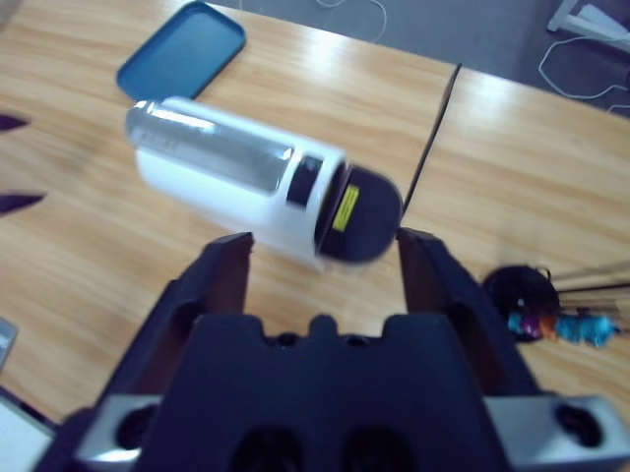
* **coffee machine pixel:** (236, 176)
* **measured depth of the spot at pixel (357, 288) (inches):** 17.7
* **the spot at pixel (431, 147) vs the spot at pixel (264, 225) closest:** spot at pixel (264, 225)
